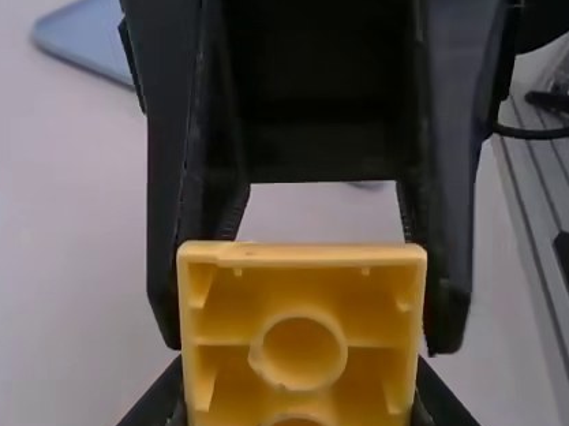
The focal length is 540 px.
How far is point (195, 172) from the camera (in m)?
0.089
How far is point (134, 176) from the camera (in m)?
0.421
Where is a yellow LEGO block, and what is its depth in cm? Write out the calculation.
Location: (296, 400)
Endpoints: (183, 376), (415, 376)
Size in the image = 415 − 183 = 232 px
Real size ≈ 3.2 cm
Distance from the camera = focal length × real size ÷ size in the image = 540 × 3.2 ÷ 232 = 7.4 cm
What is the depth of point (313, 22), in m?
0.126
